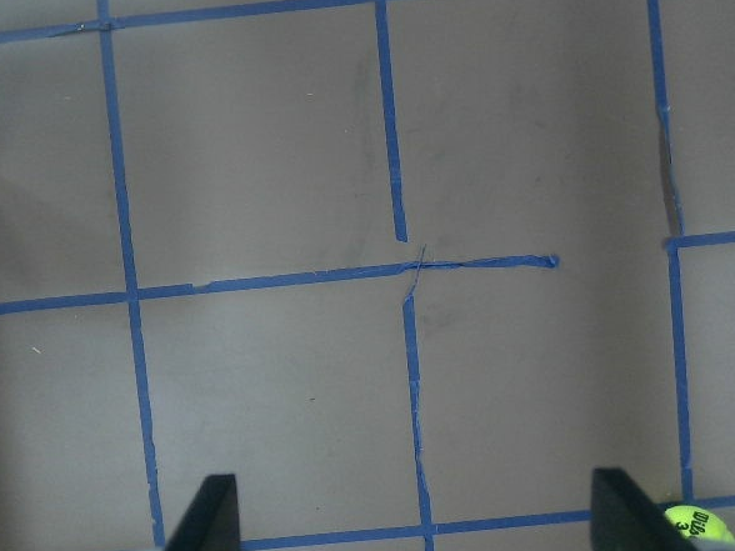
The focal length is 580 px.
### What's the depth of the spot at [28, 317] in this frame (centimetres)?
I'd say 52.1 cm.

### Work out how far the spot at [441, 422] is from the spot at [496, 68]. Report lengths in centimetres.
That's roughly 31.9 cm.

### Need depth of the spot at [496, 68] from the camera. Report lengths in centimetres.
The spot at [496, 68] sits about 50.6 cm away.

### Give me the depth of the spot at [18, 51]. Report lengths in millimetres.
About 506 mm.

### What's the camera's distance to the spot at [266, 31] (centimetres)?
50.5 cm.

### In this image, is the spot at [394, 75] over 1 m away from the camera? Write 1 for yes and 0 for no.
0

